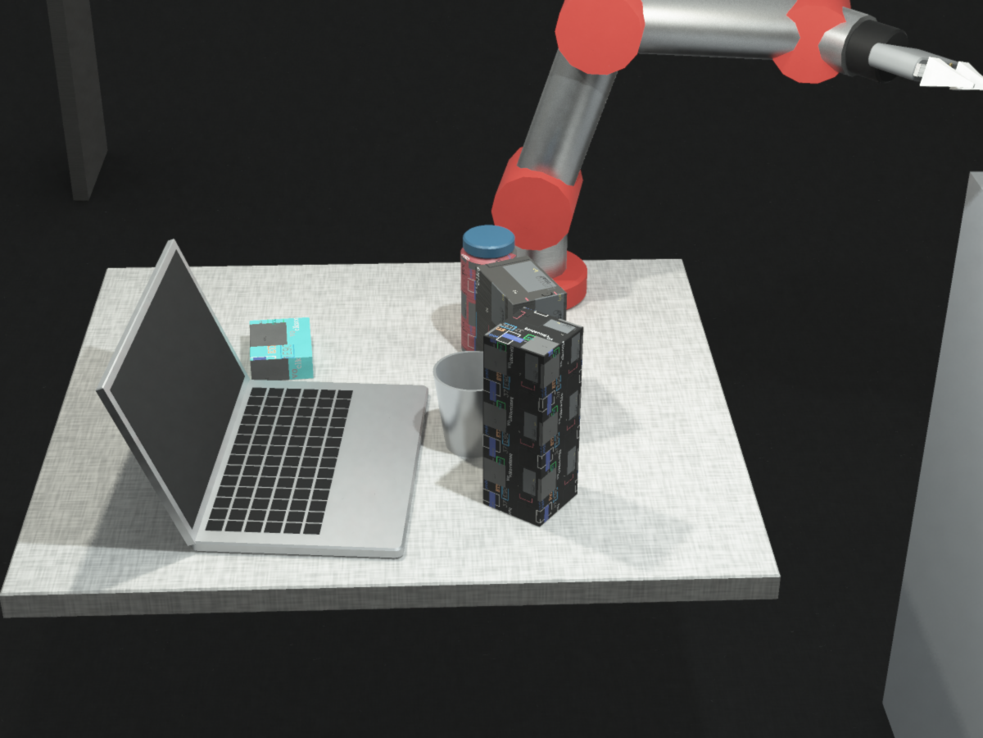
Guess how far the laptop at pixel (258, 437) is from the lens.
A) 1.76m
B) 0.94m
A)
closest to cam between the spot at (290, 715) and the cup at pixel (461, 401)?
A) the cup at pixel (461, 401)
B) the spot at (290, 715)
A)
How far from the camera would you say the spot at (92, 391) is?
A) 1.11m
B) 1.86m
B)
Say the depth of the spot at (842, 65).
A) 0.55m
B) 1.93m
C) 1.03m
B)
Is the box at pixel (281, 349) farther from the camera than the spot at (781, 527)?
A) No
B) Yes
A)
Distance of the laptop at pixel (258, 437) relative to the spot at (529, 423)?
A) 0.33m
B) 2.69m
C) 1.33m
D) 0.66m
A)
I'm trying to figure out if the spot at (156, 453) or the spot at (41, 634) is closer to the camera. Which?
A) the spot at (41, 634)
B) the spot at (156, 453)
B)
Tell me how far into the scene the spot at (529, 423) sits, measured from the camera.
A) 2.32m
B) 1.59m
B)
